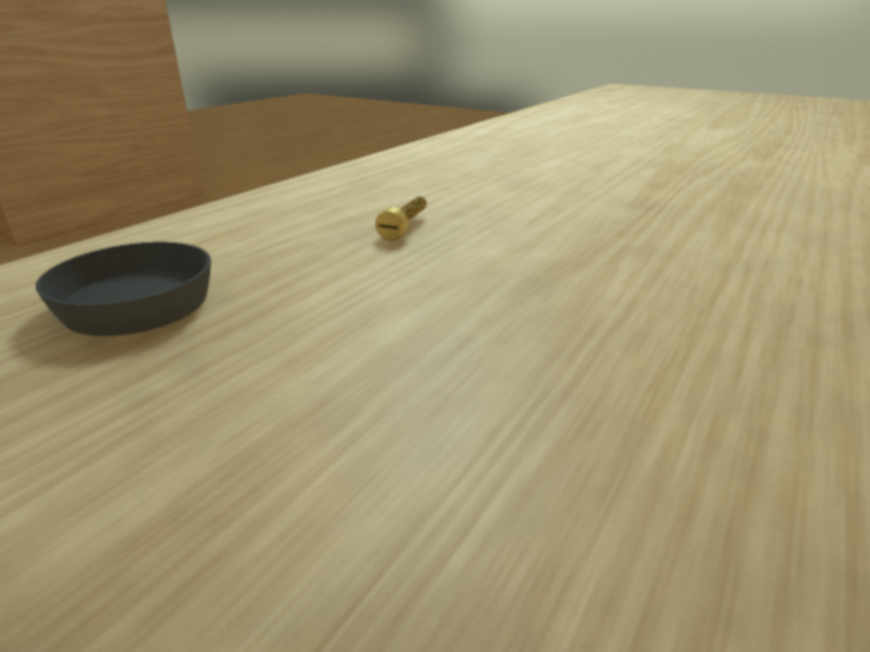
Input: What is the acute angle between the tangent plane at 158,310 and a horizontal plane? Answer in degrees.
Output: 73
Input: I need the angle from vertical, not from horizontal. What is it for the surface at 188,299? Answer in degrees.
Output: 17
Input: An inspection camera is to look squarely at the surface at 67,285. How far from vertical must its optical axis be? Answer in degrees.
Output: 71
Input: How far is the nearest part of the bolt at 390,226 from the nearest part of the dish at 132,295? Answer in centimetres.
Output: 12.2
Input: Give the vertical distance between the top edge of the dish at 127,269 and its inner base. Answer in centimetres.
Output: 1.7
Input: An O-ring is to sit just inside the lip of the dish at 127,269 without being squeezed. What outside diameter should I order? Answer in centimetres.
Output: 8.4
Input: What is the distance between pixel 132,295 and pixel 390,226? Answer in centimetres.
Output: 17.6
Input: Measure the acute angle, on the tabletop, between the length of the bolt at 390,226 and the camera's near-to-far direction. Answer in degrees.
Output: 21
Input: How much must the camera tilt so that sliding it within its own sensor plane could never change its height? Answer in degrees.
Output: 61
